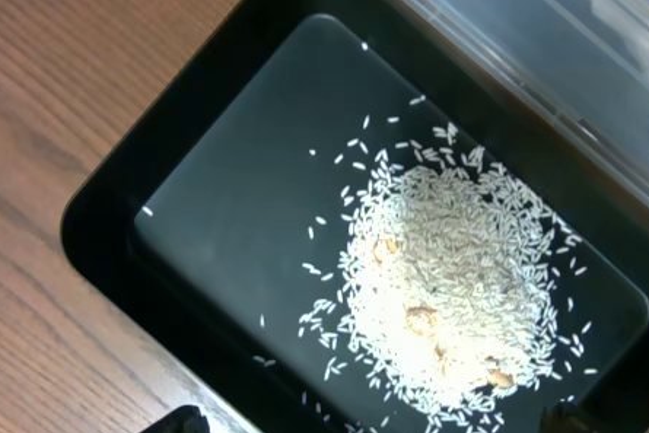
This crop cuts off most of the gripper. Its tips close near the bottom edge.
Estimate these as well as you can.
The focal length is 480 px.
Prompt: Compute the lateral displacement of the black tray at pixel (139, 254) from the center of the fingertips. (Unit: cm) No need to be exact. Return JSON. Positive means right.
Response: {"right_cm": -12}

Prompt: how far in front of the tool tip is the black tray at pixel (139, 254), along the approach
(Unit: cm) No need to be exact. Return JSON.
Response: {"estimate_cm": 16}

